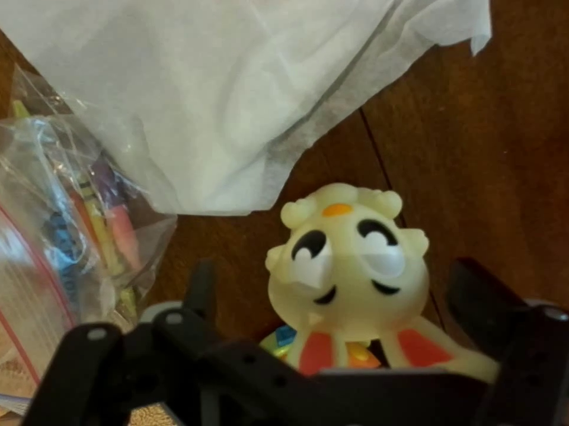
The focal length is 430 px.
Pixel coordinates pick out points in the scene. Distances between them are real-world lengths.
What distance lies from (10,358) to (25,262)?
0.255ft

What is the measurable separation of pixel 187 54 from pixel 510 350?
0.541 feet

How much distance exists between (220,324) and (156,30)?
0.533 ft

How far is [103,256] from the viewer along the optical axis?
0.17 m

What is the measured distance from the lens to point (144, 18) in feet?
0.60

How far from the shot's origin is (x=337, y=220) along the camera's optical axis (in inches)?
7.10

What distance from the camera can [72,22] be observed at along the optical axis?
0.18 meters

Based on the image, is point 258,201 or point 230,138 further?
point 258,201

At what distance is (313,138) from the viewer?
0.716 ft

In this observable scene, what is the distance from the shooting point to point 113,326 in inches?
4.29

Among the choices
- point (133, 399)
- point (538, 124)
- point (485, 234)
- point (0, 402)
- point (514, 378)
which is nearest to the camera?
point (514, 378)

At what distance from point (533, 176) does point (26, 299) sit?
0.819 feet

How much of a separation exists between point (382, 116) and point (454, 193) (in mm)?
62

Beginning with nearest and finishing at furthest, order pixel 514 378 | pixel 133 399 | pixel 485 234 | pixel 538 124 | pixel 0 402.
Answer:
pixel 514 378 → pixel 133 399 → pixel 0 402 → pixel 538 124 → pixel 485 234

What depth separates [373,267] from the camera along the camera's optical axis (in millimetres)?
171

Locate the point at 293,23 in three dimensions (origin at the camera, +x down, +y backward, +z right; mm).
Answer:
(-78, -181, 3)

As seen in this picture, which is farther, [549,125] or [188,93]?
[549,125]

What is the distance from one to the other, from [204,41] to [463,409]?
0.17 m

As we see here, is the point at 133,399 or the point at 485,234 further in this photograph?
the point at 485,234

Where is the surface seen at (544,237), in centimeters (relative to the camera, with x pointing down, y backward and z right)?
(1.4, -26.2, 14.9)

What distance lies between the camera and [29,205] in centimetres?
14.8

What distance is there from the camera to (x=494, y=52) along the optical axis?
21.6 cm

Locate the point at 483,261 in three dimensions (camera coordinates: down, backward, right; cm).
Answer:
(2.9, -26.3, 11.5)
